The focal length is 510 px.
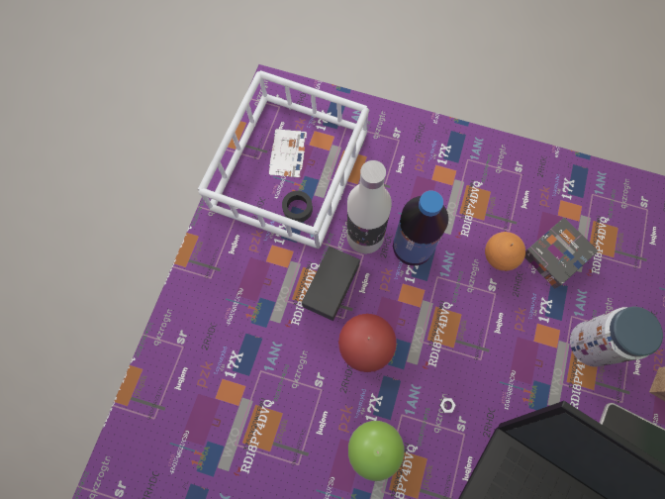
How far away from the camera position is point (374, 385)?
752 mm

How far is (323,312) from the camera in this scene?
75.3 centimetres

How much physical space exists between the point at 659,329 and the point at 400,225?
1.182ft

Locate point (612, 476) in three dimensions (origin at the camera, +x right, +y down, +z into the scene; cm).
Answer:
(34.5, 28.0, 61.2)

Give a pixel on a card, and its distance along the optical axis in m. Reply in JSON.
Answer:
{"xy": [287, 152], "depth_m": 0.871}

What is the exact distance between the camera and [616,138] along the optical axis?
163.4cm

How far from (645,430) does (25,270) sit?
5.210 ft

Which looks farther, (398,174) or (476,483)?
(398,174)

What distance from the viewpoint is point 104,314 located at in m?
1.496

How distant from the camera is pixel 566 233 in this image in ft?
2.585

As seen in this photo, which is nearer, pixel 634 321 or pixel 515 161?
pixel 634 321

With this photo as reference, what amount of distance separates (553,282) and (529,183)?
0.176 m

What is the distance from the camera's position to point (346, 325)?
72.4 centimetres

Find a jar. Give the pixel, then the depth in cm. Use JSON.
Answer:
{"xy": [617, 337], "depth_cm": 63.2}

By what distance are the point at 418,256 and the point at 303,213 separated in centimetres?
19.6

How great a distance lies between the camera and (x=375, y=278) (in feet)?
2.630

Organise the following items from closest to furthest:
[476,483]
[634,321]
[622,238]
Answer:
[634,321] → [476,483] → [622,238]

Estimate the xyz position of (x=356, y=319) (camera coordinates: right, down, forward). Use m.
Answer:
(0.035, 0.098, 0.720)

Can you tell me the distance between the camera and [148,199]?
5.253ft

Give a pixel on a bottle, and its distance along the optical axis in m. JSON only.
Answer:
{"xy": [420, 229], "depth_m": 0.673}
